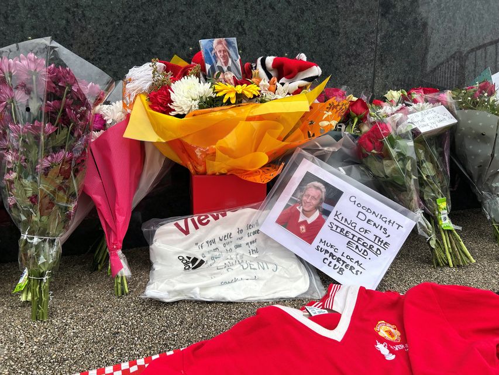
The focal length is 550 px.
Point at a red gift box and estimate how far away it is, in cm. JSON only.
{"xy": [223, 193], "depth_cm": 125.6}
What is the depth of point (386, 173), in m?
1.285
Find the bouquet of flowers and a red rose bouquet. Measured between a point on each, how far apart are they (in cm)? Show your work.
Bouquet of flowers: pixel (221, 117), depth ≈ 112.4 cm
Red rose bouquet: pixel (430, 170), depth ≈ 132.0 cm
Difference across the image ≈ 50.6 cm
Depth difference = 132.0 - 112.4 = 19.6 cm
Distance = √(difference across the image² + depth difference²) = √(50.6² + 19.6²) = 54.3 cm
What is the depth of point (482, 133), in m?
1.349
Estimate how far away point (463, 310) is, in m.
0.943
